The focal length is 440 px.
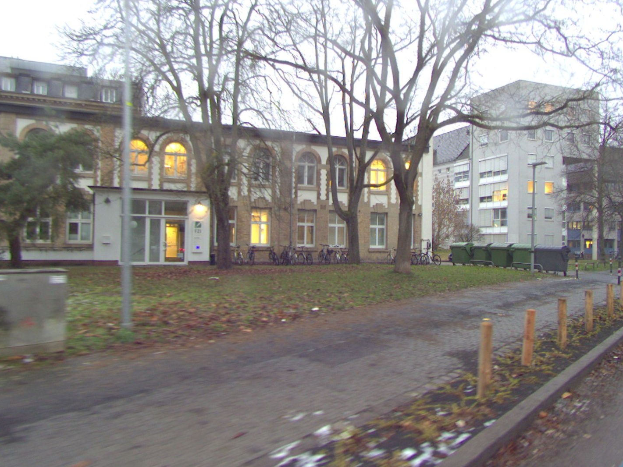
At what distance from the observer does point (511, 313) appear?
824 cm

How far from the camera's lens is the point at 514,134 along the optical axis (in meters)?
52.4

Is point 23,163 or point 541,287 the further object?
point 23,163

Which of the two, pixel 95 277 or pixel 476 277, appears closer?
pixel 95 277

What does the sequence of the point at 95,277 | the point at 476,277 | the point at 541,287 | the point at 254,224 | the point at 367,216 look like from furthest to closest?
1. the point at 254,224
2. the point at 367,216
3. the point at 476,277
4. the point at 95,277
5. the point at 541,287

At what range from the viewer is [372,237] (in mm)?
29141

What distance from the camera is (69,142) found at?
1693 cm

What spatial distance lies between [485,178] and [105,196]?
47935mm

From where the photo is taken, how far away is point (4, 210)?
51.1 feet

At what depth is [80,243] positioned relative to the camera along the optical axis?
22429mm

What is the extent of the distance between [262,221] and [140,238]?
22.9 ft

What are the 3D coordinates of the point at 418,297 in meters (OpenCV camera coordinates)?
(2.48, 1.43, 10.20)

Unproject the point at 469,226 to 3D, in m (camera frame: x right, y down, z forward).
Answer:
(19.02, -0.82, 52.89)

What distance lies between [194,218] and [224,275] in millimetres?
8591

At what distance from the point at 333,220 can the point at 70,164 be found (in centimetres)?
1537

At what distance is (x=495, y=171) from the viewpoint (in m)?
54.6

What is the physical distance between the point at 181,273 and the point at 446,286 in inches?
350

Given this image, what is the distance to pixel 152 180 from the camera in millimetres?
23792

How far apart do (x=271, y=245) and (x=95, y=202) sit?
952 centimetres

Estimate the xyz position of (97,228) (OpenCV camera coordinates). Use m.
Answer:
(-10.48, -0.25, 21.05)

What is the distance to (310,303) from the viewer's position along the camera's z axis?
8687 mm

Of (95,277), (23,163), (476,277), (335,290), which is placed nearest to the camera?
(335,290)

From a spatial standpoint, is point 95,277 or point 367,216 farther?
point 367,216
